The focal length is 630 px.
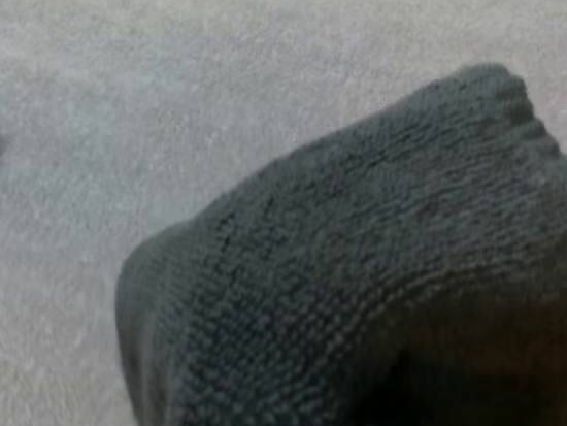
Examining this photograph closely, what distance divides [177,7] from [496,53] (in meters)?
0.23

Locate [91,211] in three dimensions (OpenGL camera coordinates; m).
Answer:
(-0.127, 0.001, -0.417)

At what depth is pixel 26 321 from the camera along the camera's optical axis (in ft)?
1.27

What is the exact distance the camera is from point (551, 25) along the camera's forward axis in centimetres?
42.8

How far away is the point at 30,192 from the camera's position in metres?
0.43

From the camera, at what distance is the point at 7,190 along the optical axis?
433mm

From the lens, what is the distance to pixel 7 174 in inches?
17.24

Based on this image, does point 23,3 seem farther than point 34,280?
Yes

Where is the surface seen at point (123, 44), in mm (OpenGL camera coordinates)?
(-119, 125, -476)

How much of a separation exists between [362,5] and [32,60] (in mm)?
248

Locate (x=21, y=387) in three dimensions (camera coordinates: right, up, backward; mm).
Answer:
(-153, -102, -368)

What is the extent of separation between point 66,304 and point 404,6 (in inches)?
11.99

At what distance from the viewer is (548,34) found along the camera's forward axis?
424 mm

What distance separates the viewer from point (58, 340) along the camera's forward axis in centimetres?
37.8

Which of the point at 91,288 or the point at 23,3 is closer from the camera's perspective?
the point at 91,288

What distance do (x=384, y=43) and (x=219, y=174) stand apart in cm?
14.7

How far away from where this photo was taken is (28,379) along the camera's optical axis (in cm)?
36.9

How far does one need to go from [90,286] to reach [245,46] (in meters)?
0.20

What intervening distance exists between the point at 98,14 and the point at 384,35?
21.9 centimetres

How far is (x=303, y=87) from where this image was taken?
436 millimetres
